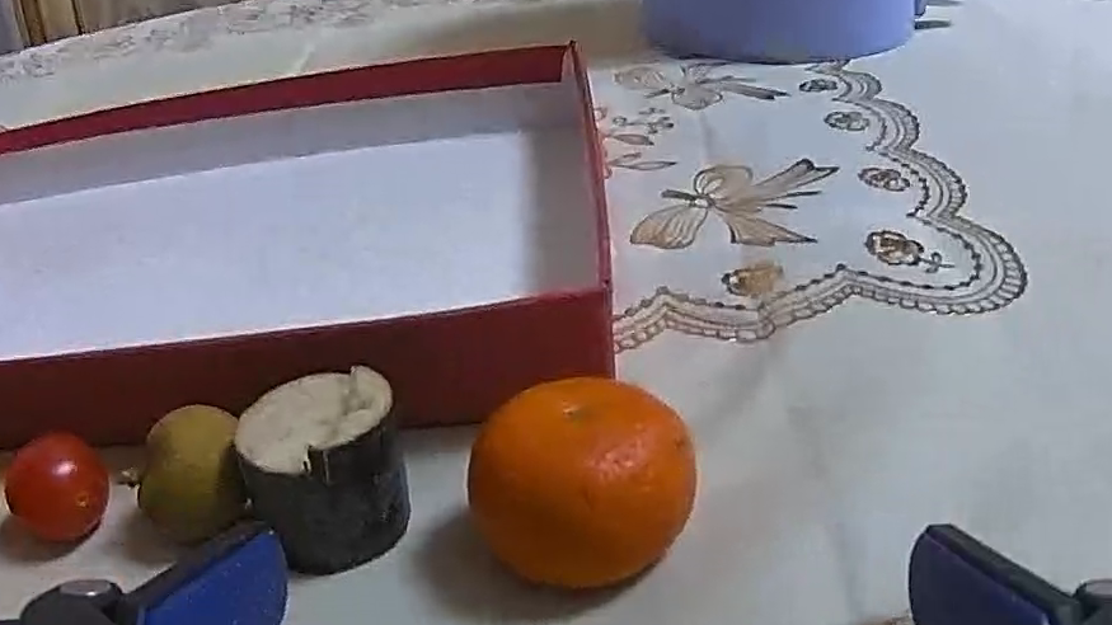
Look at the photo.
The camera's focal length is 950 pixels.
Asked to hand over the left-hand one of the two as seen in the picture, which would you give, the orange located at column 583, row 482 or the sugarcane stub located at column 325, row 466?
[A] the sugarcane stub [B] the orange
Answer: [A]
Pick the item nearer the photo's right edge: the sugarcane stub located at column 325, row 466 or the cherry tomato located at column 55, row 487?
[A] the sugarcane stub [B] the cherry tomato
Answer: [A]
Splitting the picture with one vertical line so the orange located at column 583, row 482 and the longan located at column 191, row 477 land on different sides, which side gets the orange located at column 583, row 482: right or left?
[A] left [B] right
Answer: [B]
